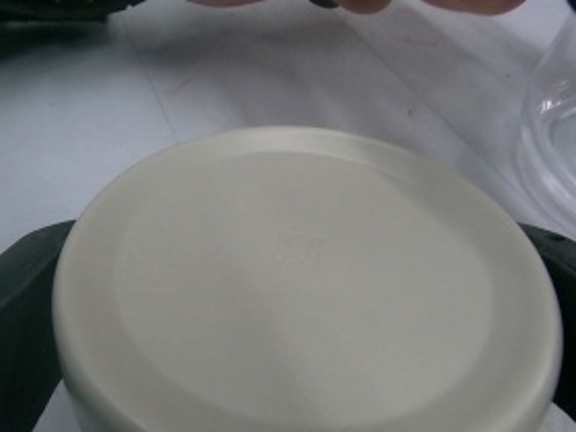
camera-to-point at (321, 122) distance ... 170 mm
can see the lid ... yes
